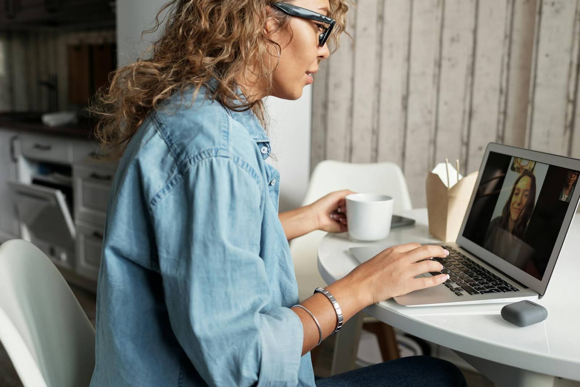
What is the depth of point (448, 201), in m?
1.238
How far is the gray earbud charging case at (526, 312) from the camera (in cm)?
79.3
